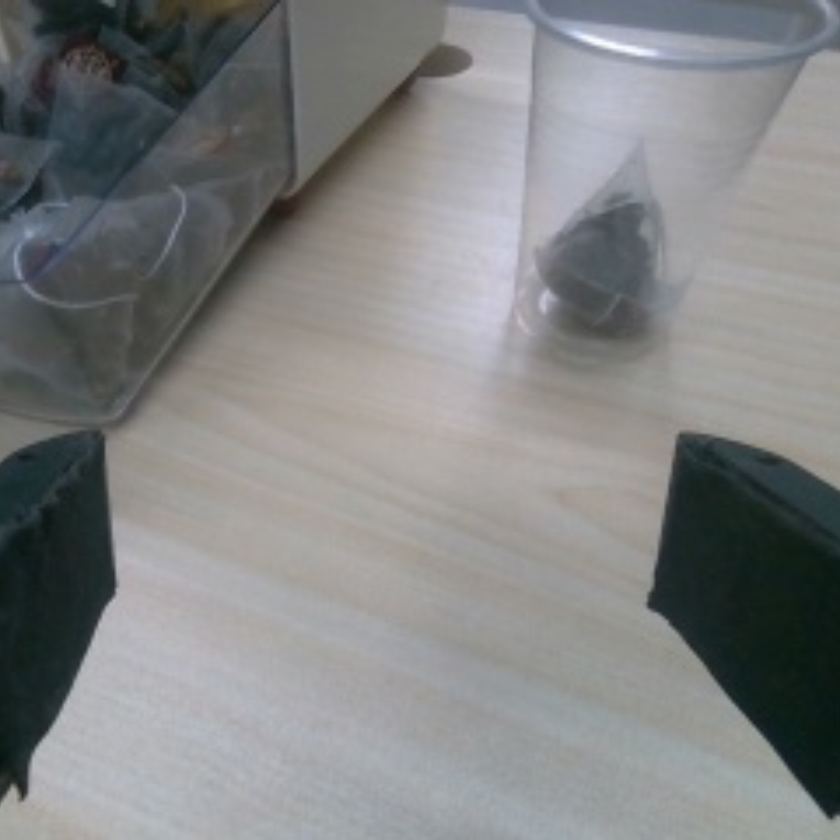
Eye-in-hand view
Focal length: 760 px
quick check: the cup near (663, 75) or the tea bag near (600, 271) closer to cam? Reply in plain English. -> The cup is in front.
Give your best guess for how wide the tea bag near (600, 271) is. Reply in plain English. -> That'd be about 3.9 cm.
